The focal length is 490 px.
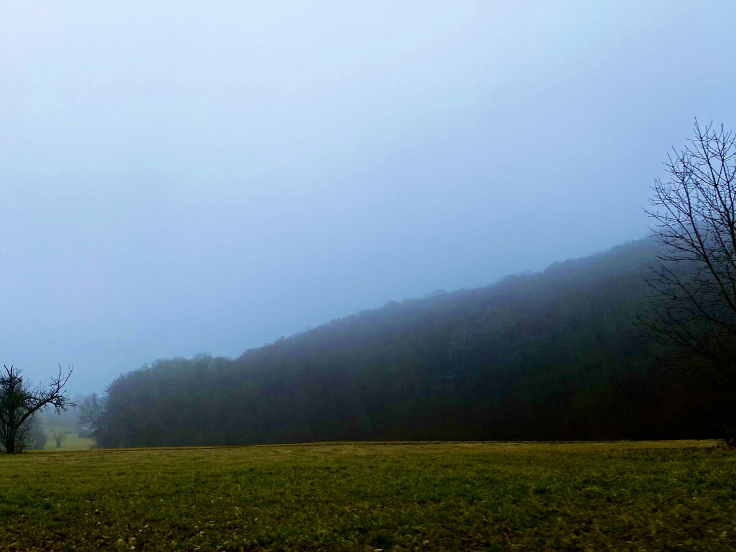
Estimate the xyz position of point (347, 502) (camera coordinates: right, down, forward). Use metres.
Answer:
(-0.45, 4.64, 10.14)

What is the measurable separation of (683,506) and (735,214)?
14.9 meters

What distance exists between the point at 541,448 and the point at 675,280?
9.32 metres

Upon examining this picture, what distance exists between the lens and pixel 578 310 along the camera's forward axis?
67.9 m

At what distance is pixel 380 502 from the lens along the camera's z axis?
9.93 metres

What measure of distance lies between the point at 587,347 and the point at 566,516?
196ft

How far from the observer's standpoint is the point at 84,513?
32.4 ft

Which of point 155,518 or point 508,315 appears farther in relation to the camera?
point 508,315

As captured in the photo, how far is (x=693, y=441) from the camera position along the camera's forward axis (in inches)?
1010

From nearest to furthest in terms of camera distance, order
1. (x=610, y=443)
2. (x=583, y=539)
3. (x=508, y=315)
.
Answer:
(x=583, y=539) < (x=610, y=443) < (x=508, y=315)

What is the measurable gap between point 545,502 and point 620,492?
1.62 meters

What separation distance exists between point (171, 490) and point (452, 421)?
199 ft

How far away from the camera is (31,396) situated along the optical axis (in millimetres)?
36448

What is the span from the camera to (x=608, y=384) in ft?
189

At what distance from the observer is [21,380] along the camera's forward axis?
36.8 meters

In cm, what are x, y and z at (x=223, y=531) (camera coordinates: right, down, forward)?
(-248, 434, 821)

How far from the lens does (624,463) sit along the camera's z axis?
47.8 feet

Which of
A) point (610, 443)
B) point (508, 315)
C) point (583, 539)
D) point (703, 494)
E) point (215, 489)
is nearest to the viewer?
point (583, 539)

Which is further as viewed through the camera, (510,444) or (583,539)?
(510,444)

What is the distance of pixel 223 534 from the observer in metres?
8.04

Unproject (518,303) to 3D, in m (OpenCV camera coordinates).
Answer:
(23.87, 4.42, 81.21)

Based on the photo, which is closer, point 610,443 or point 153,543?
point 153,543

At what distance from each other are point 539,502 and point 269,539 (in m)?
4.73
